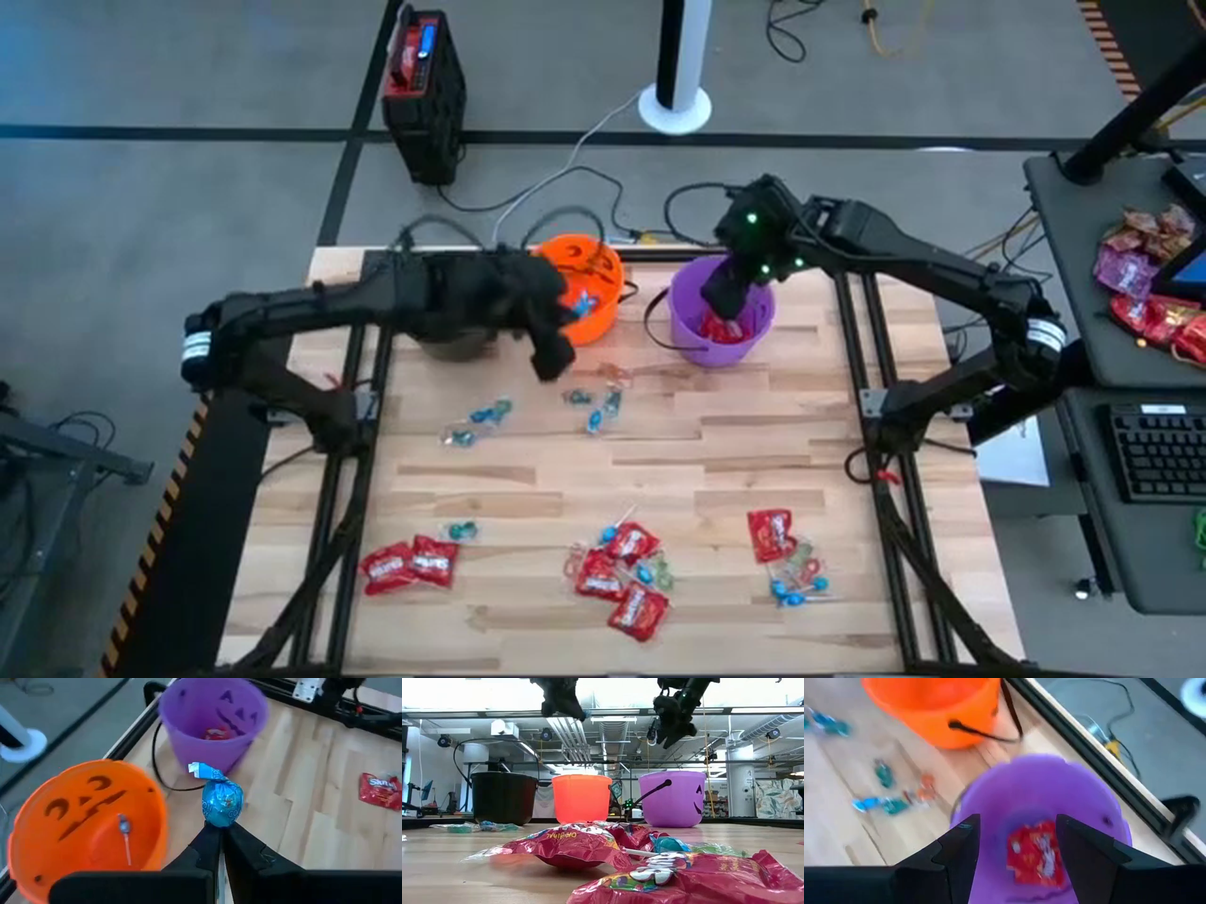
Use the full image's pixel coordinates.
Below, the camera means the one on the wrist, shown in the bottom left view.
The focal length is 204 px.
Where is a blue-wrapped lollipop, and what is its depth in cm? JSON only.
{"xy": [221, 802], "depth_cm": 9.7}
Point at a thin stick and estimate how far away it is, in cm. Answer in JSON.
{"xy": [125, 835], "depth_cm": 35.3}
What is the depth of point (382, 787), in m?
0.412
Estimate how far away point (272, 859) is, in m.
0.064
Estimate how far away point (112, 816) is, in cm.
36.0
